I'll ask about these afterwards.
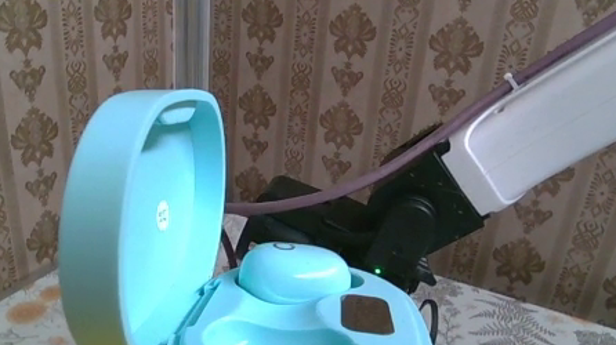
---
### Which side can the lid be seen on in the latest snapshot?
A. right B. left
B.

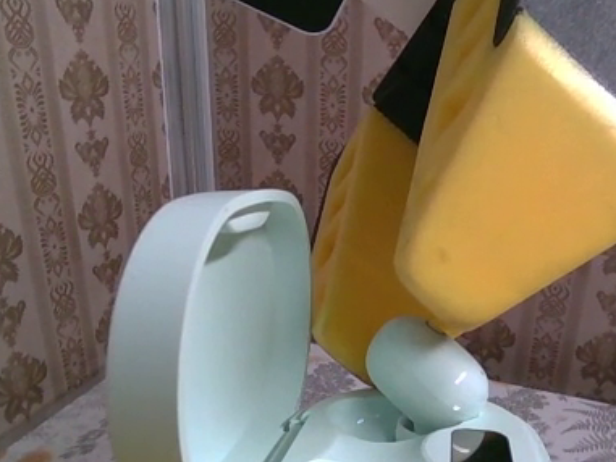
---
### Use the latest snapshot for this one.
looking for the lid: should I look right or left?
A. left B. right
A.

